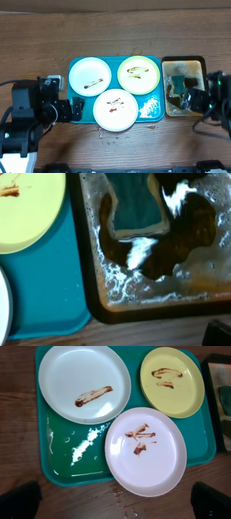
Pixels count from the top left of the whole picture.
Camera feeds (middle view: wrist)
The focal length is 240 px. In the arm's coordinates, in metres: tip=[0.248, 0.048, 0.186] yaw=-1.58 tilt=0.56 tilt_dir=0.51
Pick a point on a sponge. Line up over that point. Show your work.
Sponge: pixel (134, 192)
Where the gripper would land: (139, 283)
Offset right in the image: about -0.002 m
Offset up in the image: about 0.102 m
Image right, in the arm's axes = (cos(yaw), sin(yaw)) = (cos(-1.58), sin(-1.58)) = (-0.009, -1.000)
Image up, in the arm's axes = (-sin(yaw), cos(yaw)) = (1.000, -0.009)
Move = offset right * image right + offset up * image up = -0.002 * (-0.009, -1.000) + 0.102 * (1.000, -0.009) = (0.102, 0.001) m
Goal = tip + move = (0.248, 0.048) + (0.102, 0.001) = (0.350, 0.049) m
Distance to move = sqrt(0.102^2 + 0.001^2) = 0.102 m
Lined up before the move (within 0.02 m)? 0.102 >= 0.02, so no
